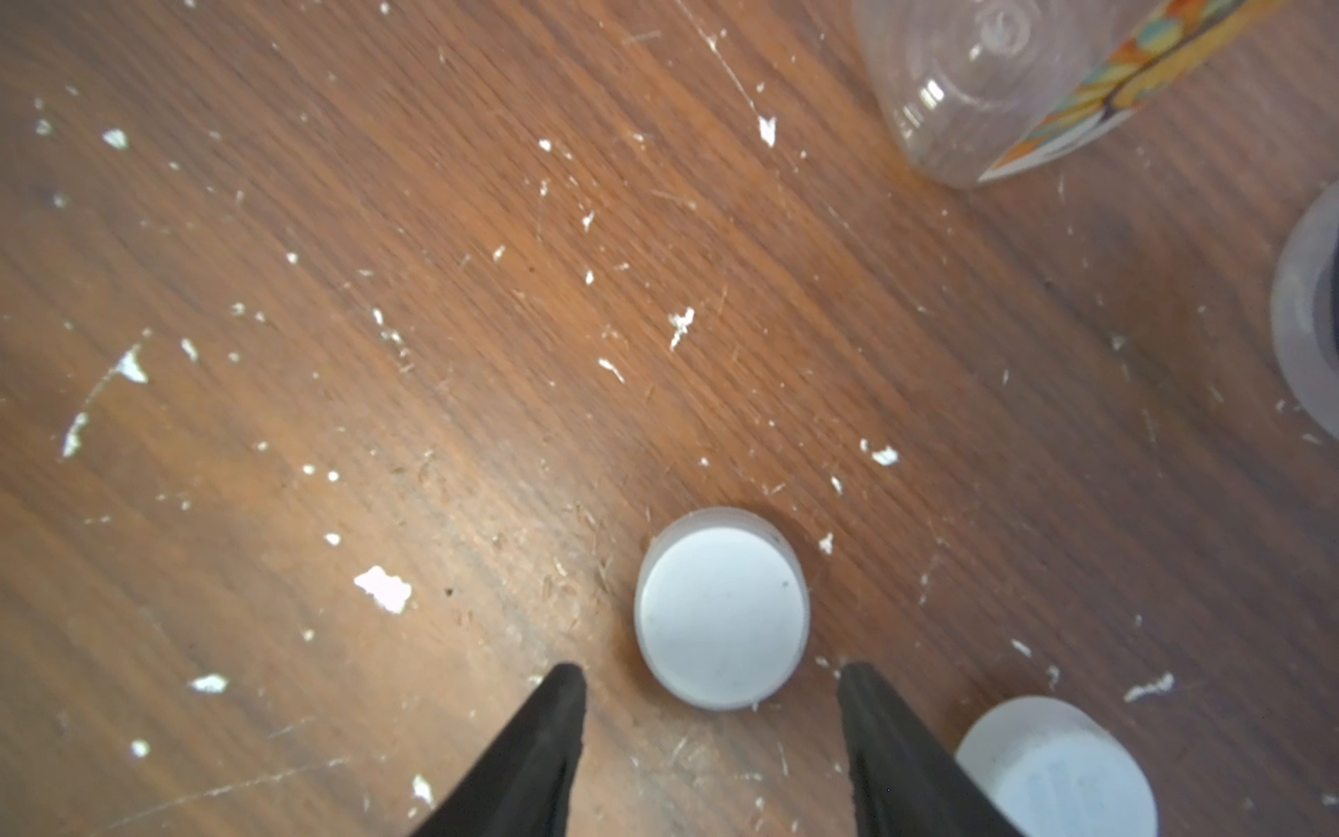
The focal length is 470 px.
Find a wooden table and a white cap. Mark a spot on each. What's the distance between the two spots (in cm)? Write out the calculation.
Wooden table: pixel (362, 289), depth ~ 11.9 cm
White cap: pixel (722, 615), depth ~ 10.5 cm
Gap across the image ~ 11.6 cm
Depth gap = 11.9 - 10.5 = 1.4 cm
Straight-line distance = sqrt(gap across the image**2 + depth gap**2) = sqrt(11.6**2 + 1.4**2) = 11.7 cm
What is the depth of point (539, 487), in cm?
11.7
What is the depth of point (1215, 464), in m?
0.120
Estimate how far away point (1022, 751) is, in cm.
10.9
